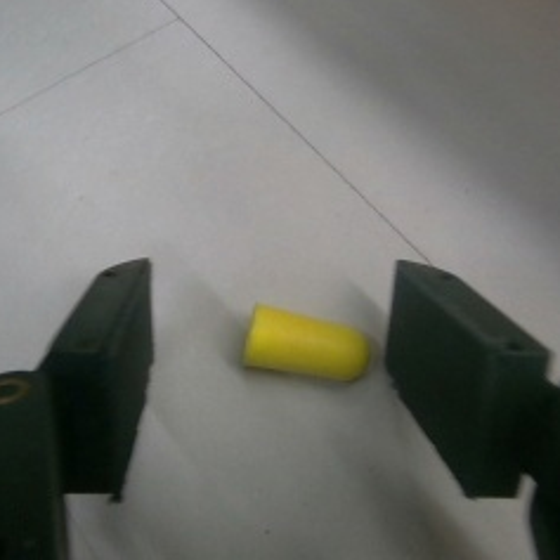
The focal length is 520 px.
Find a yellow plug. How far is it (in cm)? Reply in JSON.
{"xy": [305, 343], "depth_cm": 9.9}
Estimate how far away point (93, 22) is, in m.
0.148
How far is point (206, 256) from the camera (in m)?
0.119
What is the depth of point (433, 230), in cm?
12.2
